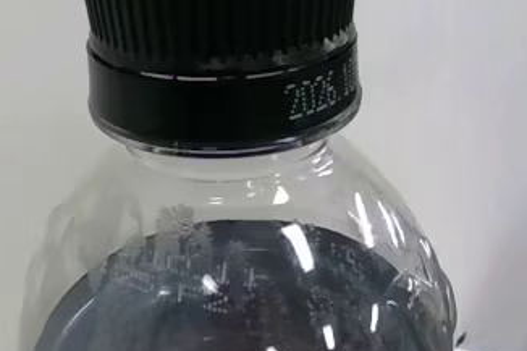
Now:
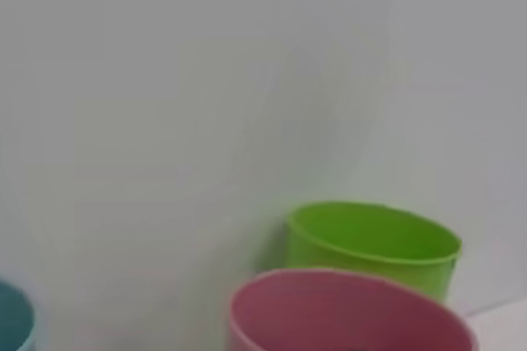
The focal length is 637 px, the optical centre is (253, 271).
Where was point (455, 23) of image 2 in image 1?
[373, 51]
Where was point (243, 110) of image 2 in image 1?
[16, 243]
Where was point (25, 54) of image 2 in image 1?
out of view
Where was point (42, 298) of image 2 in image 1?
out of view
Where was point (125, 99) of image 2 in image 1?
out of view
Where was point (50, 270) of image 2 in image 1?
out of view
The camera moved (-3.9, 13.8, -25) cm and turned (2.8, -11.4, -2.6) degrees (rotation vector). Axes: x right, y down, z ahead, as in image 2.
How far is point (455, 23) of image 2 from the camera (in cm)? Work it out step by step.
Match in image 1: (373, 51)
Lens distortion: small
With the camera's turn undone = (373, 51) rotated by (-2.8, 11.4, 2.6) degrees = (518, 82)
Disparity in x = 518 - 455 = 63 px
Pixels from centre = 518 - 253 = 265 px
Depth = (focal length * move right - pixels from centre * move ahead) / disparity = (637 * (-3.9) - 265 * (-25)) / 63 = (-2484.3 - (-6625)) / 63 = 4140.7 / 63 = 65.7 cm
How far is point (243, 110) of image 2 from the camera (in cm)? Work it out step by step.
Match in image 1: (16, 243)
Lens distortion: small
With the camera's turn undone = (16, 243) rotated by (-2.8, 11.4, 2.6) degrees = (153, 267)
Disparity in y = 267 - 110 = 157 px
Pixels from centre = 267 - 271 = -4 px
Depth = (focal length * move down - pixels from centre * move ahead) / disparity = (637 * 13.8 - (-4) * (-25)) / 157 = (8790.6 - 100) / 157 = 8690.6 / 157 = 55.4 cm
